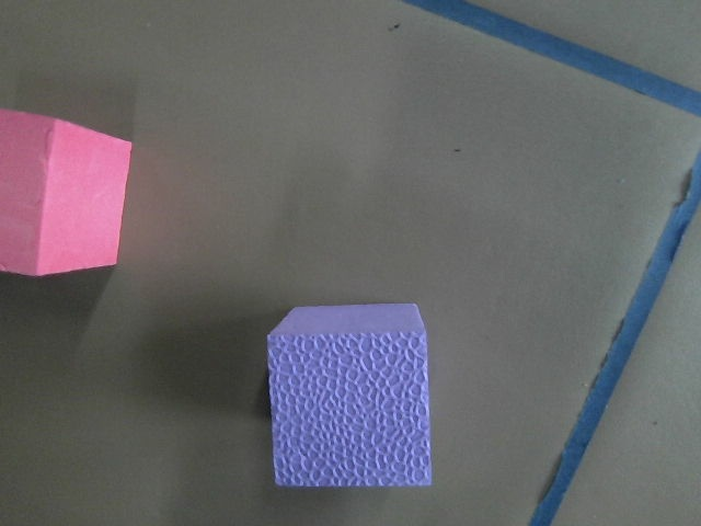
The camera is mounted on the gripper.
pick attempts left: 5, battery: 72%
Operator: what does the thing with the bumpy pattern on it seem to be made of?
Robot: looks like foam
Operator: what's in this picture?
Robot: a purple cube with a bumpy textured face and a pink cube partly out of frame sit on a plain grey surface with strips of blue tape.
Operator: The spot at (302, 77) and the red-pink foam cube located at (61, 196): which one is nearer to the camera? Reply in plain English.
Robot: The red-pink foam cube located at (61, 196) sits closer.
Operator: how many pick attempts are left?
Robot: 5 attempts
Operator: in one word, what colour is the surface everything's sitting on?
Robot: grey
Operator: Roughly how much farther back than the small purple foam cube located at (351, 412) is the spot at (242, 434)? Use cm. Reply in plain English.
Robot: It's 6.4 cm farther away.
